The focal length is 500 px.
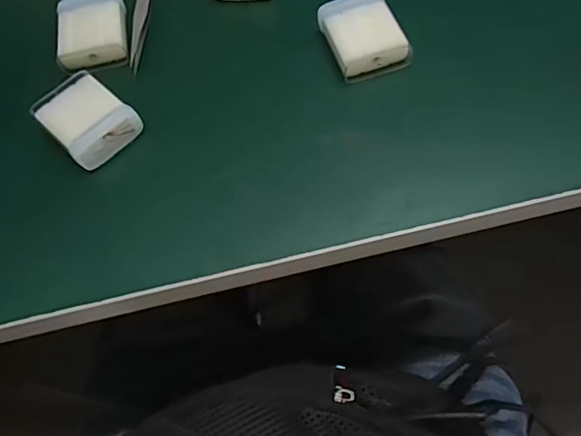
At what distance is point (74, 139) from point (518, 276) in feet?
2.408

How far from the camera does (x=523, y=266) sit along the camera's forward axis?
2.653 ft

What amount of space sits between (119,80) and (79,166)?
0.064m

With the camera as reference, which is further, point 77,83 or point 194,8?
point 194,8

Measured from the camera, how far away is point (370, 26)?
0.962ft

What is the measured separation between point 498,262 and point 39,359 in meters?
0.858

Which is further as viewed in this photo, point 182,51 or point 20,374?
point 20,374

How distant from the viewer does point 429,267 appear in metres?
0.513

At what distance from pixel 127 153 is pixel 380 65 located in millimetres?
158

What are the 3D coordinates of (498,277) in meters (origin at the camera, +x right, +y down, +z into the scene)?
(0.343, 0.097, 0.826)

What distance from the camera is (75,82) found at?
300 mm

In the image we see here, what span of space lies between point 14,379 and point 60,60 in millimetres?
858

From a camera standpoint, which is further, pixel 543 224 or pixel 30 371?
pixel 30 371

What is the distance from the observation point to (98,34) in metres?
0.318

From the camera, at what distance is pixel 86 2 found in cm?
32.5

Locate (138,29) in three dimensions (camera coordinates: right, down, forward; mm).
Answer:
(-100, -124, 332)

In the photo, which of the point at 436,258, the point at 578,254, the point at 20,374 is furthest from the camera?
the point at 20,374

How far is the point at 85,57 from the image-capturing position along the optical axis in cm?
32.1

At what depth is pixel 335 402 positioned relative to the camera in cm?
30.9

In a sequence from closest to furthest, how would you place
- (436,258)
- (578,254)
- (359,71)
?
(359,71) < (436,258) < (578,254)

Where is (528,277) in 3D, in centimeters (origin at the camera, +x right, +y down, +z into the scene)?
(38.3, 9.6, 80.5)

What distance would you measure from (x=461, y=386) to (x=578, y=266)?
53.3 cm

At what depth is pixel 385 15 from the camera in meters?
0.296
